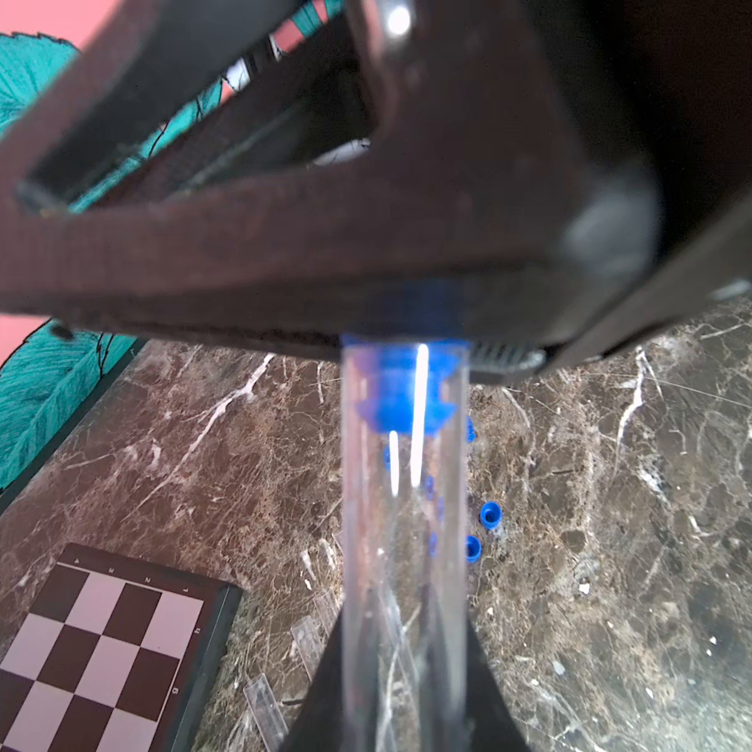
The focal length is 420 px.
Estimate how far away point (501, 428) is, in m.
0.371
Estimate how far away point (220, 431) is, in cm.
40.2
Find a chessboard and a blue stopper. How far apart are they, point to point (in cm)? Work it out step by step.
Chessboard: at (104, 675), depth ≈ 27.9 cm
Blue stopper: at (489, 515), depth ≈ 32.4 cm
Gap in the image plane ≈ 27.7 cm
Depth gap = 32.4 - 27.9 = 4.5 cm
Distance = √(gap in the image plane² + depth gap²) = √(27.7² + 4.5²) = 28.1 cm
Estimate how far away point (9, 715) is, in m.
0.272
